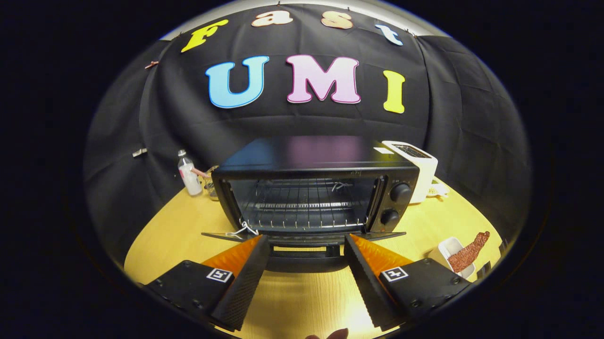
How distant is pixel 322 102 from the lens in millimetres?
645

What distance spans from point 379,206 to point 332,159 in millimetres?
125

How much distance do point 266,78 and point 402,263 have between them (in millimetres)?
792

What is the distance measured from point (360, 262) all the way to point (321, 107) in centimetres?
71.6

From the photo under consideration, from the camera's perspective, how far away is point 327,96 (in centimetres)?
63.1

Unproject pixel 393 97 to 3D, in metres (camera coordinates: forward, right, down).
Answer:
(0.655, 0.485, -0.505)

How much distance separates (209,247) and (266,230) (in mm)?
163

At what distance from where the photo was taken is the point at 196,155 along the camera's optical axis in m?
0.661

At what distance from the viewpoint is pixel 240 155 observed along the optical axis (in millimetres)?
270

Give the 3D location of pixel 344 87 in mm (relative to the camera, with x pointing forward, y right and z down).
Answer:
(615, 181, -487)

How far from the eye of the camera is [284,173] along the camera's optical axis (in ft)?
0.665

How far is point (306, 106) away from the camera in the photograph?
64.7 cm

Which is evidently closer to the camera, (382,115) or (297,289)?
(297,289)

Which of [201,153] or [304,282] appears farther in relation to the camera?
[201,153]

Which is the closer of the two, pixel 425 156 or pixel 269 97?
pixel 425 156

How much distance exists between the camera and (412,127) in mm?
758

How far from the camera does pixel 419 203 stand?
388 millimetres
